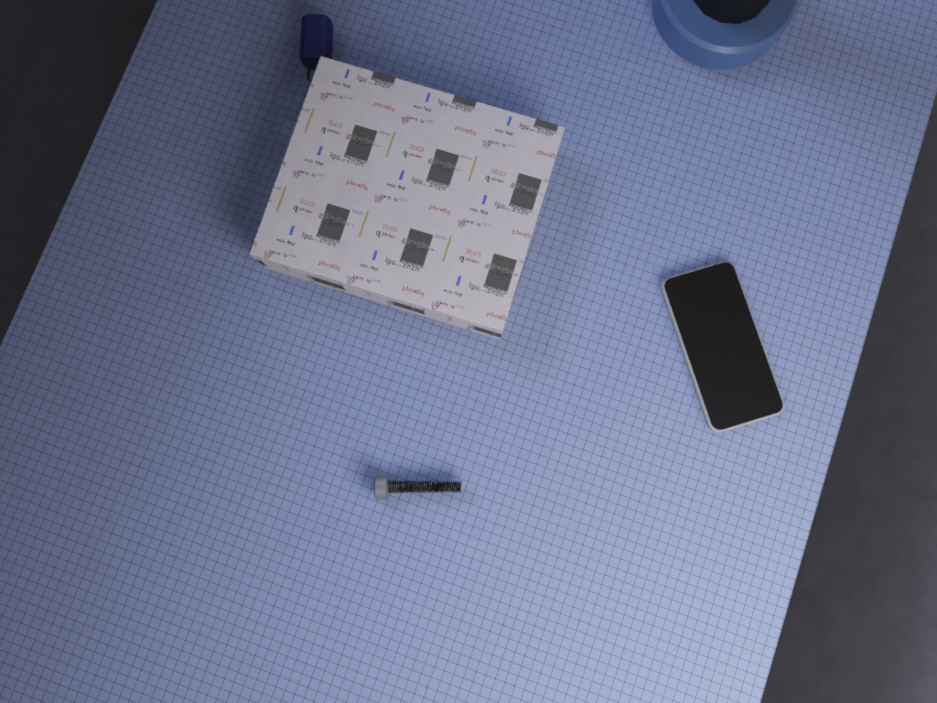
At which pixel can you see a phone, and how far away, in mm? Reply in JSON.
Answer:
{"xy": [721, 346], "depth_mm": 625}

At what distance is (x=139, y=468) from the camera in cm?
61.9

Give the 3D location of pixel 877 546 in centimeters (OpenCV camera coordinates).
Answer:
(57.9, 27.6, 98.9)

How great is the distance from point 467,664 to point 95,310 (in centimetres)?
45.8

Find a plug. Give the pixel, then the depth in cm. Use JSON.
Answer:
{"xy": [315, 40], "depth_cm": 64.4}

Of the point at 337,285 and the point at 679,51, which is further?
the point at 679,51

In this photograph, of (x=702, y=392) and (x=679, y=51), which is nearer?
(x=702, y=392)

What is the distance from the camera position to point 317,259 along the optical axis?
0.593 metres

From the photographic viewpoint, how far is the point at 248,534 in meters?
0.611

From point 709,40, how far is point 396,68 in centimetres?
29.1

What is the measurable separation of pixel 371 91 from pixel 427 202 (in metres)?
0.114

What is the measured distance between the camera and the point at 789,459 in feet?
2.035

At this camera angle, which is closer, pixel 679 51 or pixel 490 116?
pixel 490 116

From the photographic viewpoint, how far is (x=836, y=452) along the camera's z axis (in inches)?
46.64

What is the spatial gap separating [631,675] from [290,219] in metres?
0.487

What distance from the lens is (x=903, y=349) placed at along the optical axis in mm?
1097

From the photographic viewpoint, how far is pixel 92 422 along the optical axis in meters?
0.624

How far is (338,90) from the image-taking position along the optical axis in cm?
61.3

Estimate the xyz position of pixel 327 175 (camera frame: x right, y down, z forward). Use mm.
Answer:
(-122, -152, 603)
